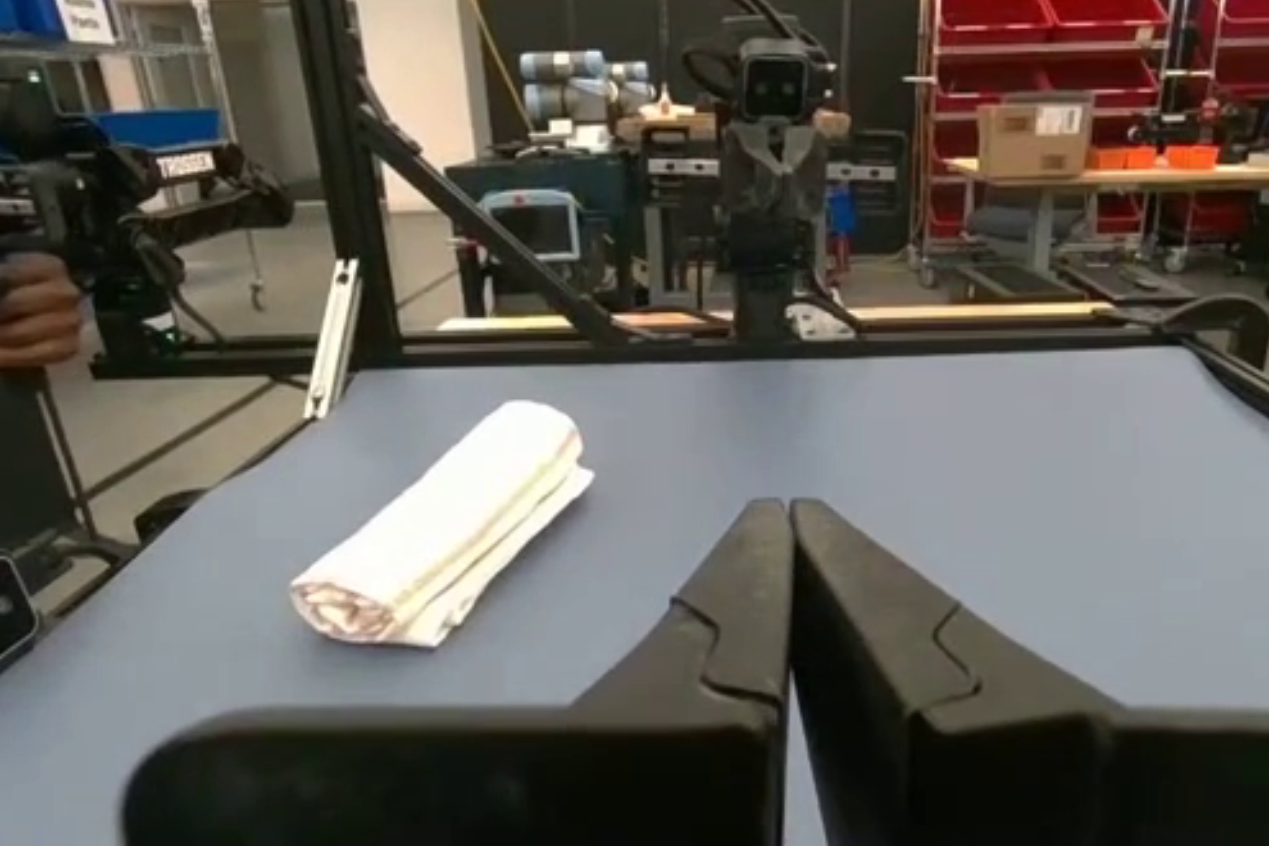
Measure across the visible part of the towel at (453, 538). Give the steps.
Real span ≈ 6.8 cm
Opposite edges: (410, 487), (490, 581)
Apparent span = √((490 - 410)² + (581 - 487)²) = 123 px
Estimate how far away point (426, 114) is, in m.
3.890
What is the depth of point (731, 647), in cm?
6.7
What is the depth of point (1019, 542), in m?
0.458
